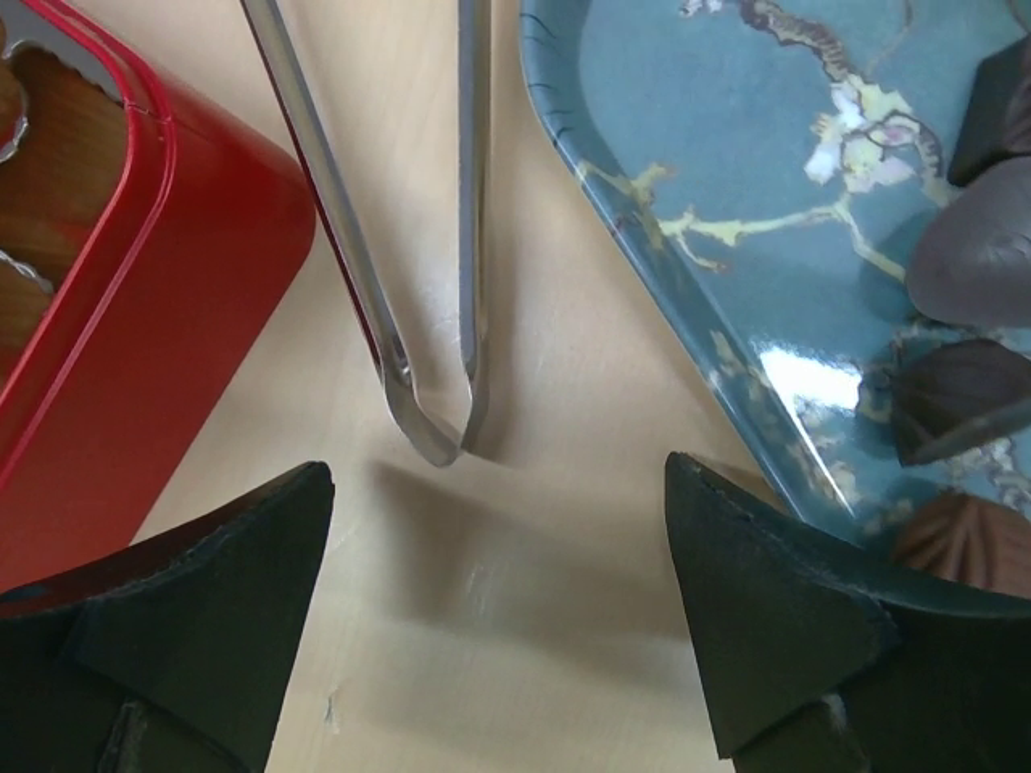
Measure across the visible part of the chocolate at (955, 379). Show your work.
Physical size ≈ 2.0 cm
Edge pixels: (945, 344), (975, 446)
Size in the image = sqrt((975 - 945)^2 + (446 - 344)^2) = 106 px
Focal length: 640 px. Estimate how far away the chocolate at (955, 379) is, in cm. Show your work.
Depth = focal length * physical size / size in the image = 640 * 2.0 / 106 = 12.1 cm
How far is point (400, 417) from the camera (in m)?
0.16
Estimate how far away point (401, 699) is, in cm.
16.4
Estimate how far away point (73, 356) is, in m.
0.12
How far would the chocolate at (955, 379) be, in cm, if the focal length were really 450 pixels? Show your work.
Depth = focal length * physical size / size in the image = 450 * 2.0 / 106 = 8.5 cm
